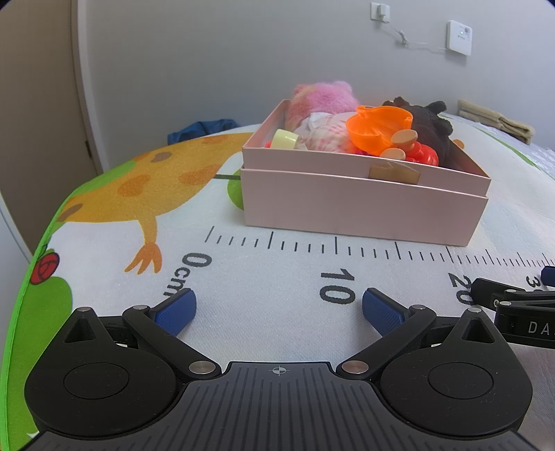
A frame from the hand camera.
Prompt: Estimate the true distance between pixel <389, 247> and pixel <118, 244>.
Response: Looks like 23.6 cm.

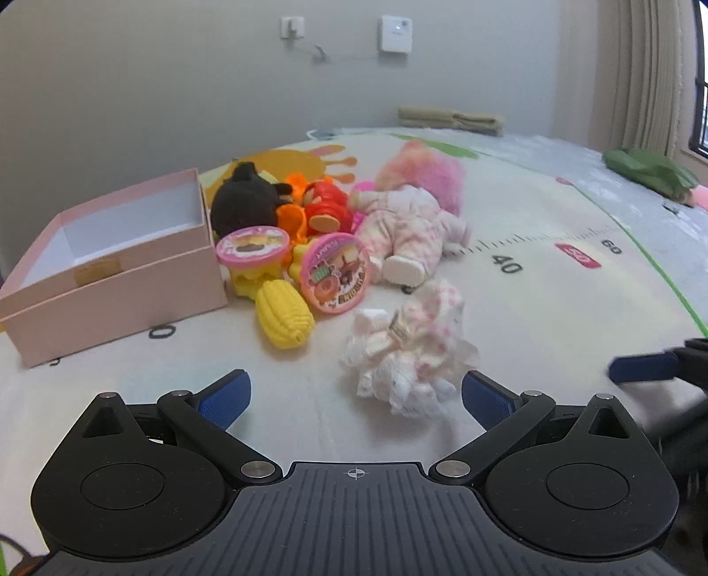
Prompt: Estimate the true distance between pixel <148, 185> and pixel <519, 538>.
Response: Looks like 41.9 cm.

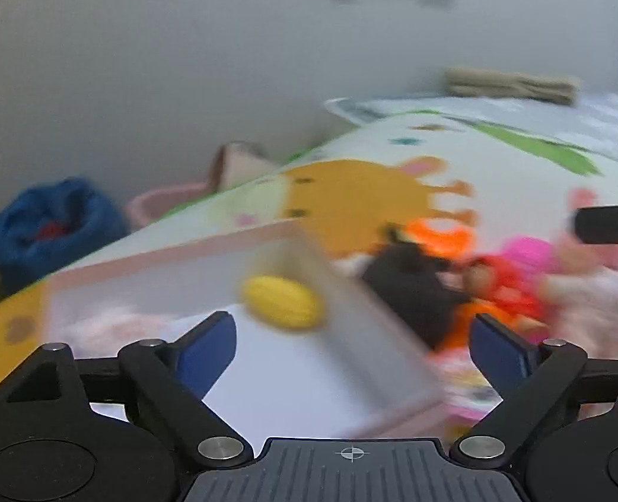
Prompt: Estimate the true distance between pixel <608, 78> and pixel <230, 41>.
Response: Looks like 145.9 cm.

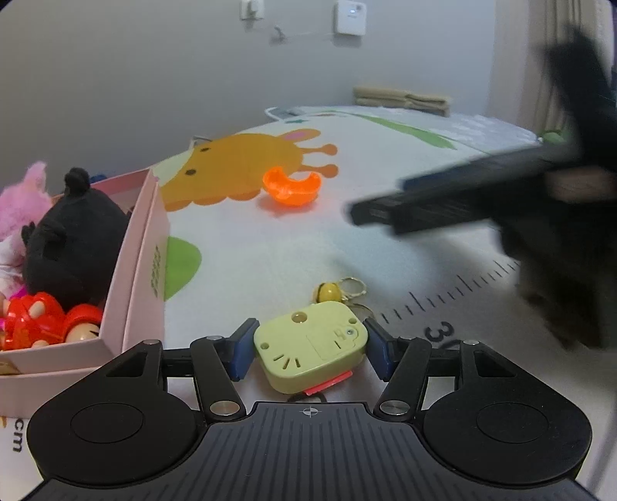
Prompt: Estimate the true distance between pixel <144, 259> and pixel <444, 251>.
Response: Looks like 24.1 cm.

